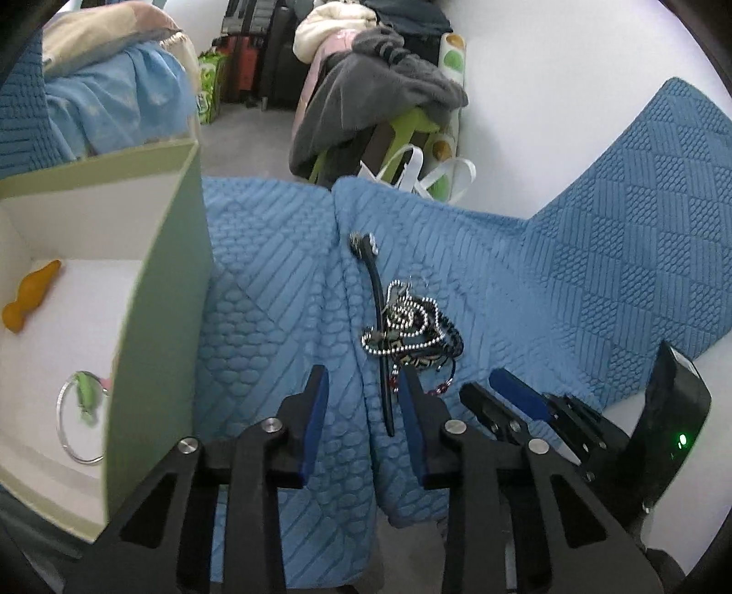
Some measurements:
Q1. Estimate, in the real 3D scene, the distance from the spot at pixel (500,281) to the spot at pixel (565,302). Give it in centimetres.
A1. 13.6 centimetres.

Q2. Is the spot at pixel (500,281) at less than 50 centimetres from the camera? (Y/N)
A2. Y.

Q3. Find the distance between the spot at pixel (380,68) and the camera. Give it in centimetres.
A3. 50.1 centimetres.

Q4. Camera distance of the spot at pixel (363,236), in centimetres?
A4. 24.9 centimetres.

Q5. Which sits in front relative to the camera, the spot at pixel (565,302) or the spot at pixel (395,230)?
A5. The spot at pixel (395,230).

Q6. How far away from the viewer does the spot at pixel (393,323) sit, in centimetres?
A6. 21.3 centimetres.

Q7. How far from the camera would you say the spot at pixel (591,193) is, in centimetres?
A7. 31.3 centimetres.

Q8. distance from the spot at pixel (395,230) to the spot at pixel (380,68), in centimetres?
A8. 52.4 centimetres.

